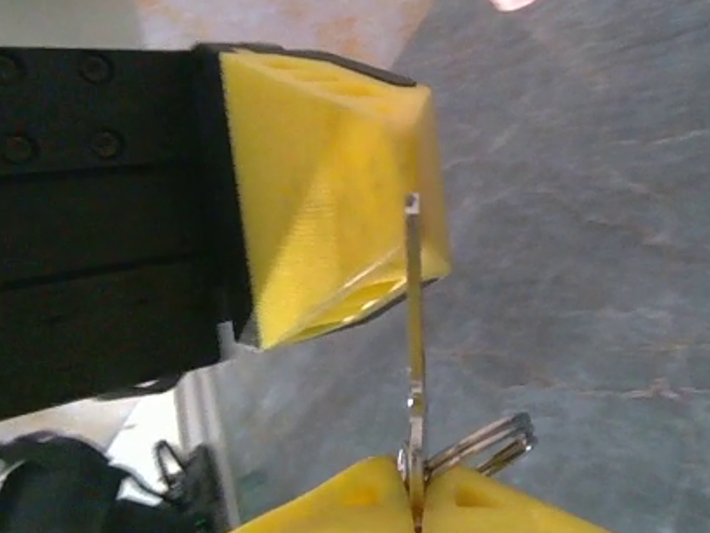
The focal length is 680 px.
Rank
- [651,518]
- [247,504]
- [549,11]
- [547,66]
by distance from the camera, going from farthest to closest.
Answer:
[247,504]
[549,11]
[547,66]
[651,518]

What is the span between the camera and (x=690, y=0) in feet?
1.08

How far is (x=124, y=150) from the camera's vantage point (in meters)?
0.14

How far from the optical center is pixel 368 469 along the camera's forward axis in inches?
3.45

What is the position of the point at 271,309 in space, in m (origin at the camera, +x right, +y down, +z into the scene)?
(-0.016, 0.008, 0.135)

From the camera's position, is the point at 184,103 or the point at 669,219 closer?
the point at 184,103

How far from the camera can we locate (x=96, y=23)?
0.14 m

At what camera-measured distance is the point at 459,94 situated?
0.49 metres

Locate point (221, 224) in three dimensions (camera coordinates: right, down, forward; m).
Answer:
(-0.028, -0.009, 0.150)

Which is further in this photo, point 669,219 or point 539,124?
point 539,124

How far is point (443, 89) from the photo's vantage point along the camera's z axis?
515 millimetres

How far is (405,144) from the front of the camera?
8.8 cm

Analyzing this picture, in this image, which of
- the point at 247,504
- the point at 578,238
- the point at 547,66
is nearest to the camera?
the point at 578,238

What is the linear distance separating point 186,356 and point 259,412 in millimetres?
388

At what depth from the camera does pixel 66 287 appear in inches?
5.27

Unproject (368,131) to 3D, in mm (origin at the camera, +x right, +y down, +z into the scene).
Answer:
(2, -19, 93)

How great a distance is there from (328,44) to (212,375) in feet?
1.12

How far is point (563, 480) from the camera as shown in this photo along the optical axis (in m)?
0.27

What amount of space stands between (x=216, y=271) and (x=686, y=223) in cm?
20.8

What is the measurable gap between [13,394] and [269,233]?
54 millimetres

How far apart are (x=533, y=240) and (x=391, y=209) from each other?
272 millimetres

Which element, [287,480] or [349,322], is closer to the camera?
[349,322]

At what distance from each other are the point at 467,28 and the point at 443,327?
0.27 meters
